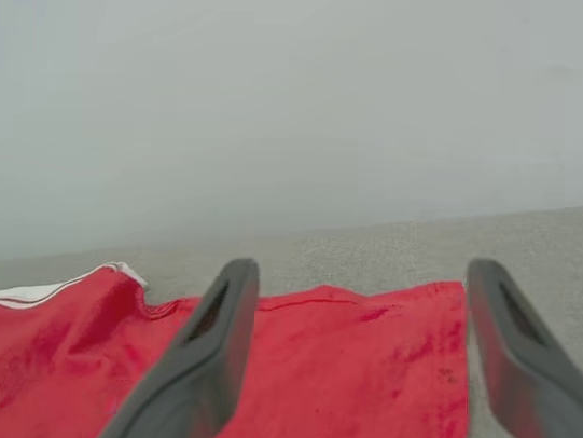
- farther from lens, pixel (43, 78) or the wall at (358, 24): Pixel (43, 78).
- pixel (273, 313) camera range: 14 inches.
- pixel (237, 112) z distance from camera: 24 inches.
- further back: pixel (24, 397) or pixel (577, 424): Pixel (24, 397).
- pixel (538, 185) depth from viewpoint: 22 inches.
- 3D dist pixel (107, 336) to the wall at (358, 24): 15 inches.
